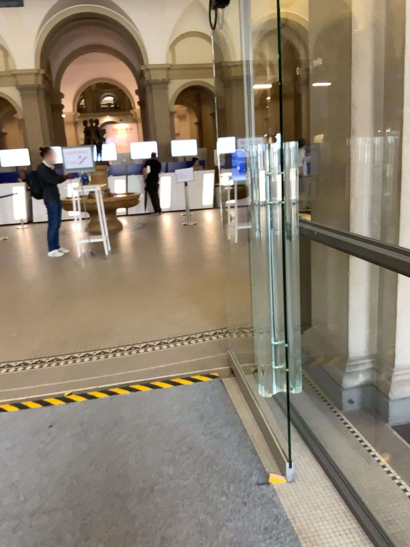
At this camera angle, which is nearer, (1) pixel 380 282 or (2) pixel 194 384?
(1) pixel 380 282

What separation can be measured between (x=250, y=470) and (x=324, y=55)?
2.30 m

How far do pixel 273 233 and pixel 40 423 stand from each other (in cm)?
186

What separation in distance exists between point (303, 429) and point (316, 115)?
185cm

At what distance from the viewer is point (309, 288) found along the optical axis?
3.22 metres

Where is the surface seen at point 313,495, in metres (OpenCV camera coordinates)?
(0.48, 0.99, 2.03)

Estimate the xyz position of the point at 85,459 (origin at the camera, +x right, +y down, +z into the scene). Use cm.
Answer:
(-63, 98, 240)

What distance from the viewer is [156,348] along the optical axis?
3787 mm

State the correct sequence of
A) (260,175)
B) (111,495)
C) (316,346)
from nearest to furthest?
1. (260,175)
2. (111,495)
3. (316,346)

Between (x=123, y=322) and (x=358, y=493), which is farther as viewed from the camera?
(x=123, y=322)

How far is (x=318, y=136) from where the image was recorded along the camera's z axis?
2809 mm

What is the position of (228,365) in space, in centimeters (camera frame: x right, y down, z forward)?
(17, 69, 339)

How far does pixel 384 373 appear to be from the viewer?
8.71 ft

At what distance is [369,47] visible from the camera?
2344 mm

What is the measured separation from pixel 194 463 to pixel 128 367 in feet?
4.27

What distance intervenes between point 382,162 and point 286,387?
4.22ft

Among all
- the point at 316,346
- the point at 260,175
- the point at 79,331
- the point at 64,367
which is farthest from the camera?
the point at 79,331

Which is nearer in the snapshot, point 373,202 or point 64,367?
point 373,202

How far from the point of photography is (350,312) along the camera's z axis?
2662 mm

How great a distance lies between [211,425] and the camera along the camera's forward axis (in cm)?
263

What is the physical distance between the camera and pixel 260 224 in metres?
2.00

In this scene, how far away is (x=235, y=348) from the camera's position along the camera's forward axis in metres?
3.69

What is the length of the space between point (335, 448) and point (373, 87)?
1.89 meters
